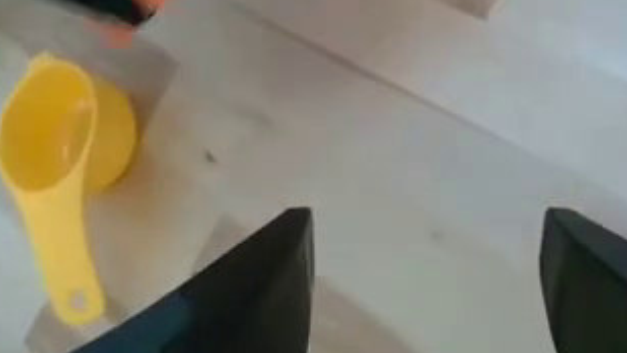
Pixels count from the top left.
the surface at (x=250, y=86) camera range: 34.1 cm
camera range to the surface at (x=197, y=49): 36.3 cm
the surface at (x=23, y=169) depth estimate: 36.2 cm
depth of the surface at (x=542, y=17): 27.1 cm
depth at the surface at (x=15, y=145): 36.6 cm
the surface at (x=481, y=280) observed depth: 26.3 cm
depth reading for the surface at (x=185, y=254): 34.0 cm
